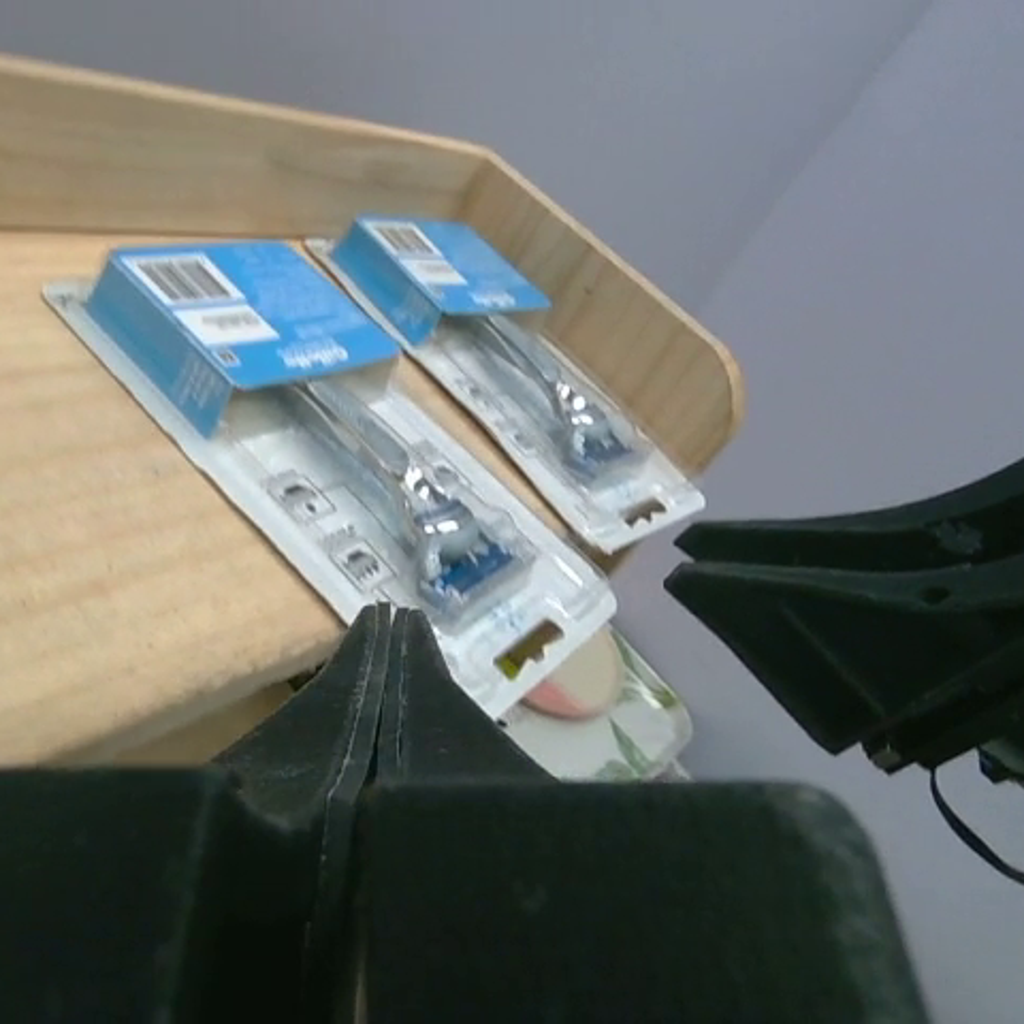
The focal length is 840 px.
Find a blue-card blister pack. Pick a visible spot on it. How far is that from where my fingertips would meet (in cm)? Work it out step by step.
Where the fingertips would meet: at (394, 627), depth ≈ 14.9 cm
Blue-card blister pack: at (242, 350), depth ≈ 25.8 cm
Ahead = object depth − fingertip depth = 25.8 − 14.9 = 10.9 cm
Right of the fingertips ≈ -5.2 cm
Down from the fingertips ≈ -7.2 cm
Distance = √(ahead² + right² + down²) = √(10.9² + (-5.2)² + (-7.2)²) = 14.1 cm
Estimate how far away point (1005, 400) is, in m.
0.691
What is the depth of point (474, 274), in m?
0.386
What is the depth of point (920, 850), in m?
0.789
